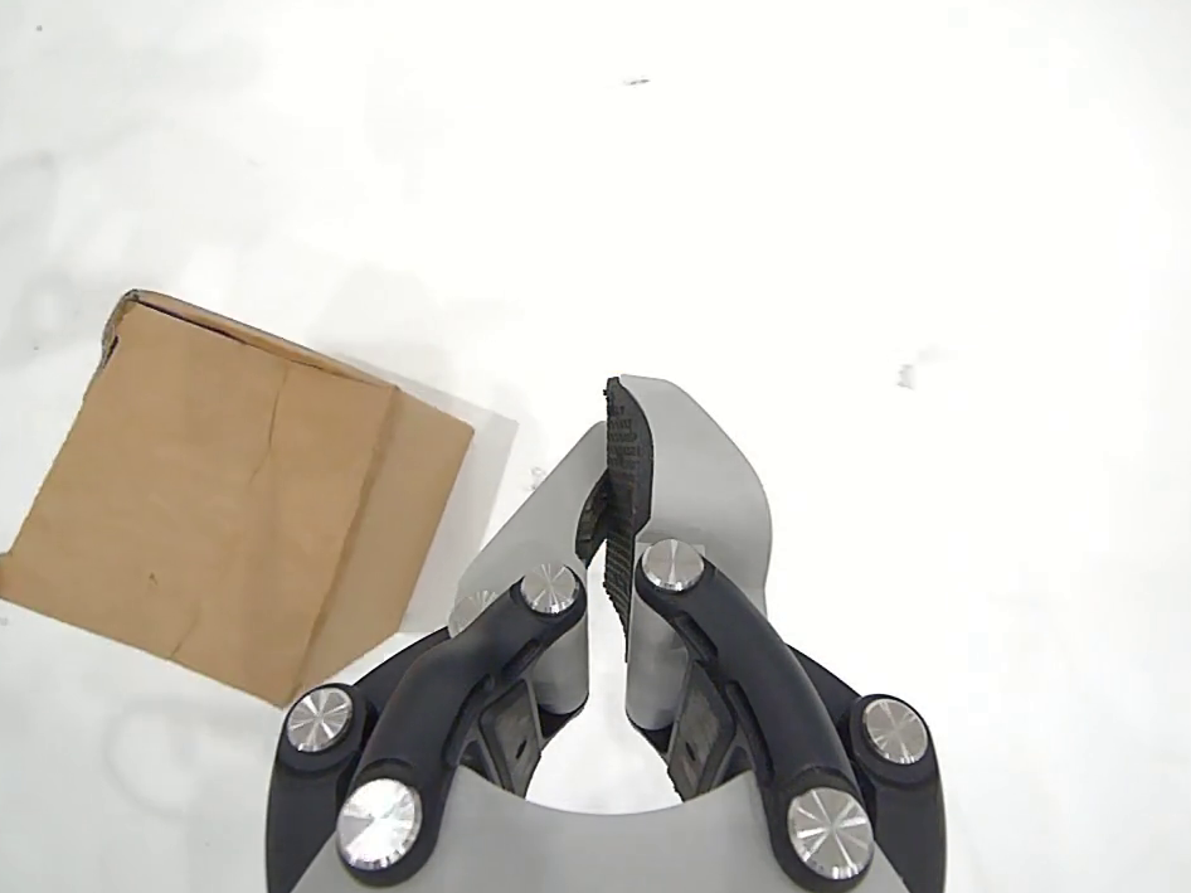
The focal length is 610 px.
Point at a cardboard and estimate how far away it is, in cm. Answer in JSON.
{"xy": [238, 511], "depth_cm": 16.2}
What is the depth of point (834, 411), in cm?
22.3
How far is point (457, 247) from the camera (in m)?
0.235
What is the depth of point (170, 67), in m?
0.248
